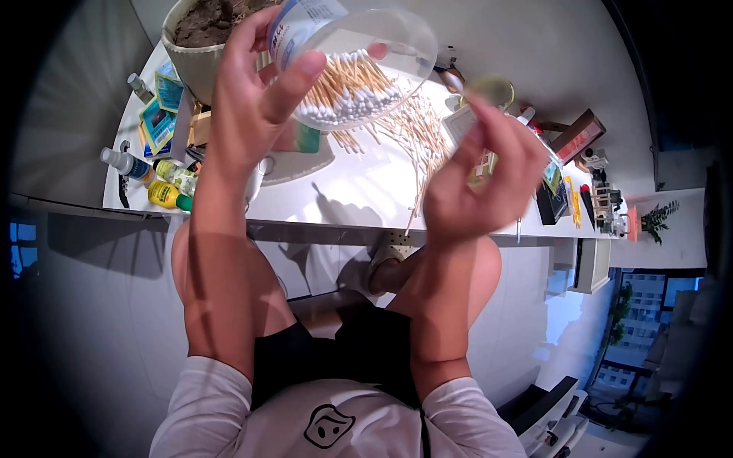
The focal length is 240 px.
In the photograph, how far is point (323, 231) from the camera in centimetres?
110.2

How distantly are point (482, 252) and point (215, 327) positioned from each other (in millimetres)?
345

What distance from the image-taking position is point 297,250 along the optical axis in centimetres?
66.0

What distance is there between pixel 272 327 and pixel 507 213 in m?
0.29

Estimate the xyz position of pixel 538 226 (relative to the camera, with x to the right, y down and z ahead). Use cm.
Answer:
(45.1, 1.6, 49.3)

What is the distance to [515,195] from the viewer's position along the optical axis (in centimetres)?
11.3

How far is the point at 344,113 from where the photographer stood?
17.9cm

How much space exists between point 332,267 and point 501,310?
2.741 feet

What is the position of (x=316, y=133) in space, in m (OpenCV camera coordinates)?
(-0.072, -0.127, 0.323)

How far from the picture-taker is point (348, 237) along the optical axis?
1.12m

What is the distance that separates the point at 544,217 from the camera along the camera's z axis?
0.47 m

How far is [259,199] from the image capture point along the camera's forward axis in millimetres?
303

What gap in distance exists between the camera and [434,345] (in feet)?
0.79

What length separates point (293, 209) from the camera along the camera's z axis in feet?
1.03

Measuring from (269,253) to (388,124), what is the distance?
1.572 feet

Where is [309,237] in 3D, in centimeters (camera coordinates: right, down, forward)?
(-26.7, 7.9, 109.1)
